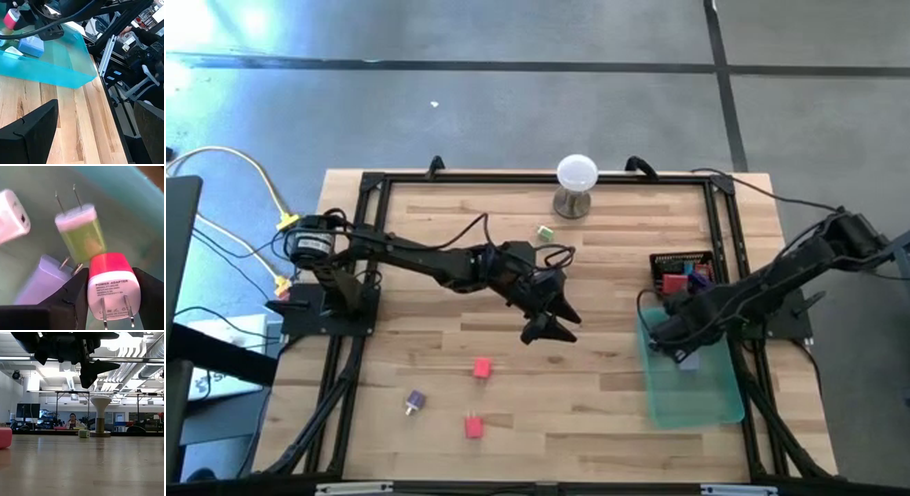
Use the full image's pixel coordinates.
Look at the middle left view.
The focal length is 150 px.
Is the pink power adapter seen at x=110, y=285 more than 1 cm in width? yep
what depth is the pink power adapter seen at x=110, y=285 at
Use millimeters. approx. 79 mm
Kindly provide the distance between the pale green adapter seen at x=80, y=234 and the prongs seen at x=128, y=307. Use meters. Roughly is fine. approx. 0.05 m
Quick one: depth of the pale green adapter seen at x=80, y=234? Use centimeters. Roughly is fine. approx. 10 cm
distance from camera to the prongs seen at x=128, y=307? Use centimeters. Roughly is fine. approx. 8 cm
